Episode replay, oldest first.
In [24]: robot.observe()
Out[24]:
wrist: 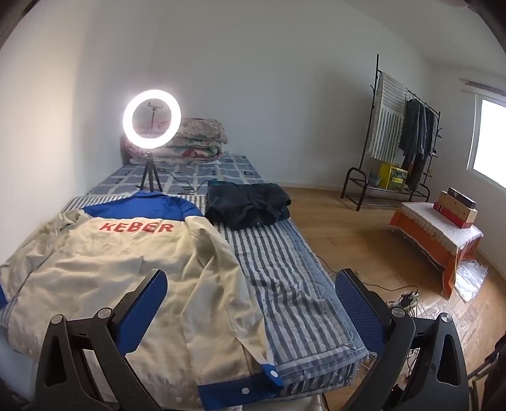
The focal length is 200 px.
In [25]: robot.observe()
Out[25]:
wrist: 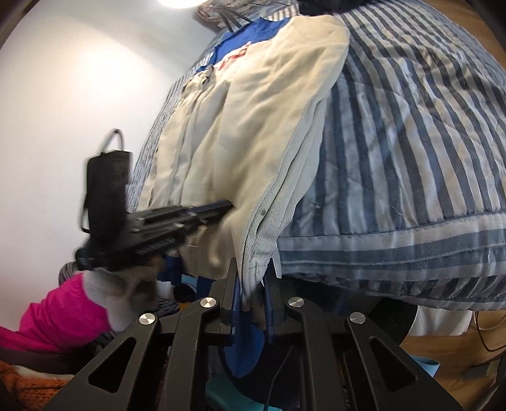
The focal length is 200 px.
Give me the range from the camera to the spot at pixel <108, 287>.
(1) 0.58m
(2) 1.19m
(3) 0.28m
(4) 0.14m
(4) 0.14m
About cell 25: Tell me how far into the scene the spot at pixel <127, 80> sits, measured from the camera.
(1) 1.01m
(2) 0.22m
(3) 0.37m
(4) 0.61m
(4) 0.61m
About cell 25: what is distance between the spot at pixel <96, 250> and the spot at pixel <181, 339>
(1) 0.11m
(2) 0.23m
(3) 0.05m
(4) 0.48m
(1) 0.11m
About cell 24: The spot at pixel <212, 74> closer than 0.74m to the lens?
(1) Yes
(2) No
(2) No
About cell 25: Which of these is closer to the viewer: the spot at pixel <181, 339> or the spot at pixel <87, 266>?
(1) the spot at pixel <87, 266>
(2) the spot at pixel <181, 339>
(2) the spot at pixel <181, 339>
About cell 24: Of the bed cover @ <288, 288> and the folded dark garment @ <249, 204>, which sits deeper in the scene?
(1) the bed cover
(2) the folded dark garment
(2) the folded dark garment
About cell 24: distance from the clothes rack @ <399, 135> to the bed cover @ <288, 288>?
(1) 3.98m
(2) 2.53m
(2) 2.53m
